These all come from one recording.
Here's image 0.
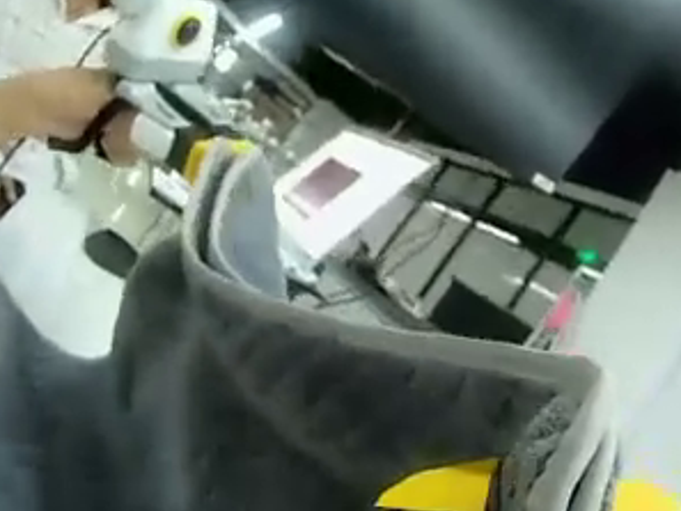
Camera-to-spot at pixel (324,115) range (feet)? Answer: 19 ft, roughly.
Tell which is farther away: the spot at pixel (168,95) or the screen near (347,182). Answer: The more distant is the screen near (347,182).
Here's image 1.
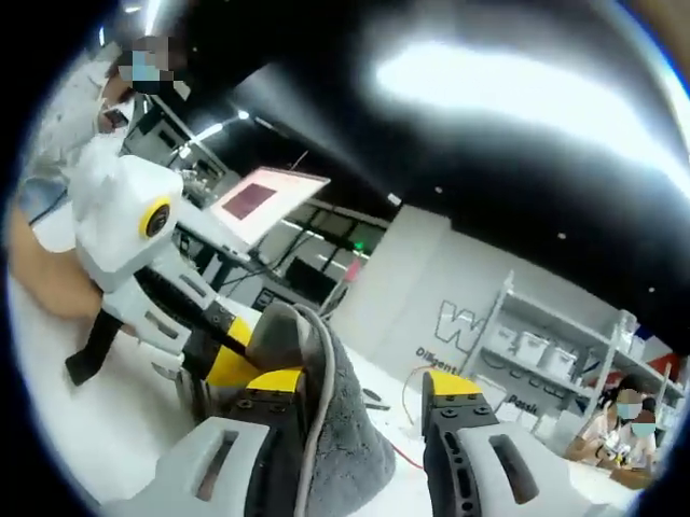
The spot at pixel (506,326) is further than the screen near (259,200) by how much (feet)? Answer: It's 5 ft farther away.
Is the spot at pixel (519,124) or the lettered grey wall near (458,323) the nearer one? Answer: The spot at pixel (519,124) sits closer.
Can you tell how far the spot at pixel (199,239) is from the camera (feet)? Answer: Approximately 1 ft.
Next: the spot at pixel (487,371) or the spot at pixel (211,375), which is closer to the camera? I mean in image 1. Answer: The spot at pixel (211,375) is in front.
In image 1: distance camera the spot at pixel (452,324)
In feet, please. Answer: It's about 8 ft away.
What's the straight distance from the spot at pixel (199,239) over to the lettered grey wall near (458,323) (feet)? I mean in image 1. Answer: 9 ft
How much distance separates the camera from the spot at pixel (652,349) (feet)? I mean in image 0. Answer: Close to 7 ft.
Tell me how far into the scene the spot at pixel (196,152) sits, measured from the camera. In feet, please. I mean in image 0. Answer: Its depth is about 1 ft.
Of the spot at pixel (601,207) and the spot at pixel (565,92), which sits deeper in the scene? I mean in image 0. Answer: My answer is the spot at pixel (601,207).
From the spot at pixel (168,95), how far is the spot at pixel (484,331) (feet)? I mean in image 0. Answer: Estimated: 10 ft.
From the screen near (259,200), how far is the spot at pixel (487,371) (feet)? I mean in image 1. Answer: It's about 9 ft.
